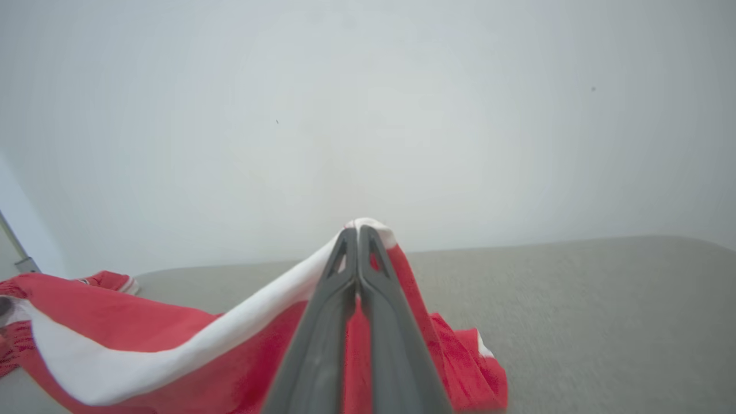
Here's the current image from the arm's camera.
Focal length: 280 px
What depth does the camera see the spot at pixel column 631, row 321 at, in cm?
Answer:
25.9 cm
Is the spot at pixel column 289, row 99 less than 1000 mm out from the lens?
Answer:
yes
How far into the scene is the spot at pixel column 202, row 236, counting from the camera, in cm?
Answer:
77.9 cm
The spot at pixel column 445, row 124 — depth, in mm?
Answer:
551 mm
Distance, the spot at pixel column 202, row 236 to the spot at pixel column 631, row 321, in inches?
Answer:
34.9 in
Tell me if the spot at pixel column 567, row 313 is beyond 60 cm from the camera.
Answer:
no
